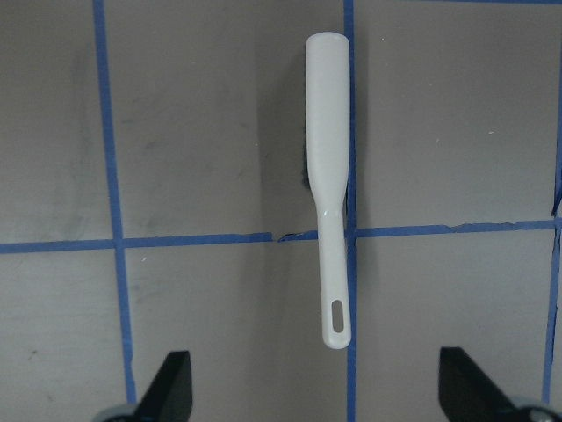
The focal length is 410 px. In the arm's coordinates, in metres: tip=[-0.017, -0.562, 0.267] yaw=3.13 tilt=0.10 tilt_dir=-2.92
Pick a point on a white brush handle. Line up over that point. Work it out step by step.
White brush handle: pixel (327, 47)
Spot straight below the gripper: (270, 249)
Error right in the image ≈ 0.047 m
Error up in the image ≈ 0.186 m
Image right, in the arm's axes = (cos(yaw), sin(yaw)) = (cos(3.13), sin(3.13)) = (-1.000, 0.012)
Image up, in the arm's axes = (-sin(yaw), cos(yaw)) = (-0.012, -1.000)
Move = error right · image right + error up · image up = 0.047 · (-1.000, 0.012) + 0.186 · (-0.012, -1.000) = (-0.049, -0.185) m
Goal = tip + move = (-0.017, -0.562) + (-0.049, -0.185) = (-0.066, -0.747) m
Length of the move = √((-0.049)² + (-0.185)²) = 0.191 m
Already lined up (within 0.02 m)? 0.191 ≥ 0.02, so no
